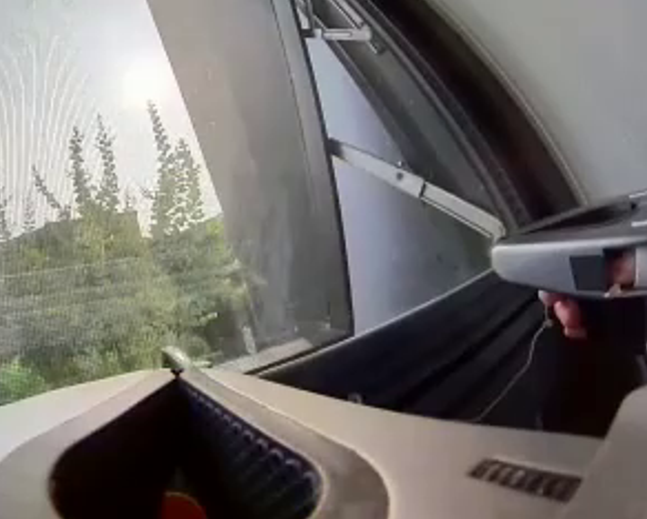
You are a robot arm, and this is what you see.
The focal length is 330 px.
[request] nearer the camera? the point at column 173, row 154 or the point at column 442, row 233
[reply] point at column 173, row 154
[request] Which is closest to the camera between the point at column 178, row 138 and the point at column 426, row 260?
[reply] point at column 178, row 138
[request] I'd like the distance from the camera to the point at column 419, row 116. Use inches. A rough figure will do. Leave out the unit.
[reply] 18
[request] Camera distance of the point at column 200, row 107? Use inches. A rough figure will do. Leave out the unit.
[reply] 19
